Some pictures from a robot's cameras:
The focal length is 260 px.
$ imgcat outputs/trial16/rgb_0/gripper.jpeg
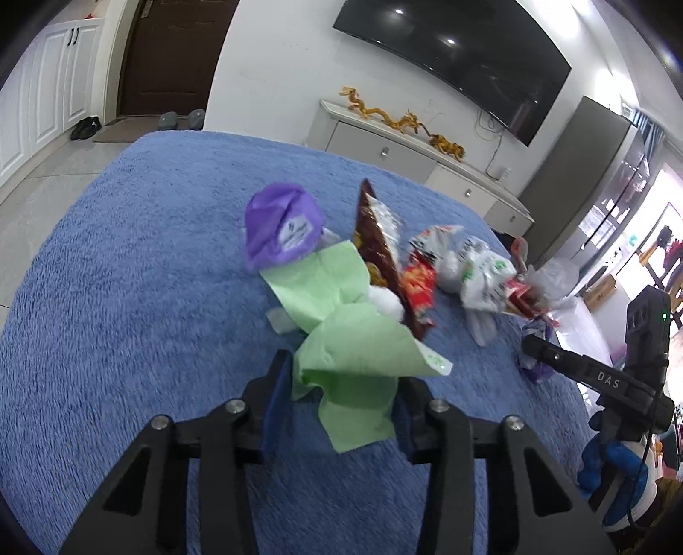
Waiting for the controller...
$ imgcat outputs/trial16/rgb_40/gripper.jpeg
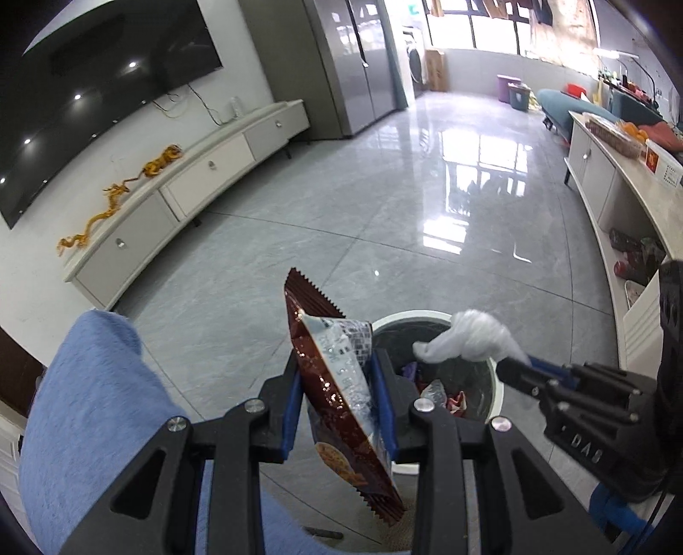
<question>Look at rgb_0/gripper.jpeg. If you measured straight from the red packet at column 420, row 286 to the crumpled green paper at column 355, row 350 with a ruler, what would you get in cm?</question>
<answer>10.3cm</answer>
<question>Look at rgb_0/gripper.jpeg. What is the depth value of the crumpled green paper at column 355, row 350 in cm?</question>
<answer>9.3cm</answer>
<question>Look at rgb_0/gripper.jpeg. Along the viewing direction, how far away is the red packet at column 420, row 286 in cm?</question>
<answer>17.8cm</answer>
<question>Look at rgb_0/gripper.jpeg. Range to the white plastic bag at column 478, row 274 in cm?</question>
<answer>19.0cm</answer>
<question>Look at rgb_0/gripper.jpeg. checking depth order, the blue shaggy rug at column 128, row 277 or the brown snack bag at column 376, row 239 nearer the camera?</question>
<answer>the blue shaggy rug</answer>
